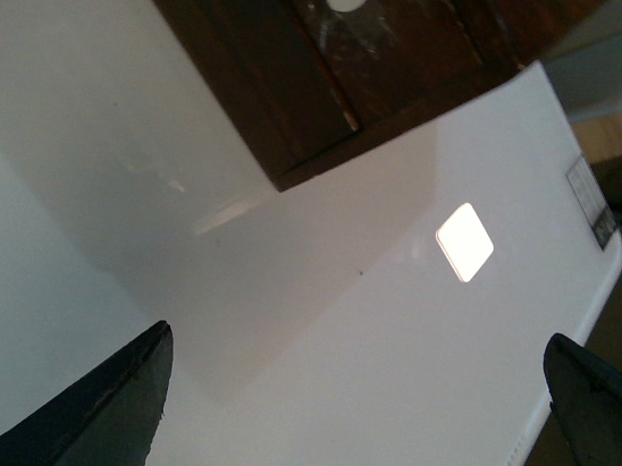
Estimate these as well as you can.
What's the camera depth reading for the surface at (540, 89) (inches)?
Close to 24.9 inches.
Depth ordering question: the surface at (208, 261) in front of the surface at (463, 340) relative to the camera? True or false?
true
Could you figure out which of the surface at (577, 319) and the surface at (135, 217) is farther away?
The surface at (577, 319) is the farther one.
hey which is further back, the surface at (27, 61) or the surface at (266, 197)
Farther: the surface at (266, 197)
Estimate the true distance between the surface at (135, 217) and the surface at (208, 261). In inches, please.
The distance is about 2.3 inches.
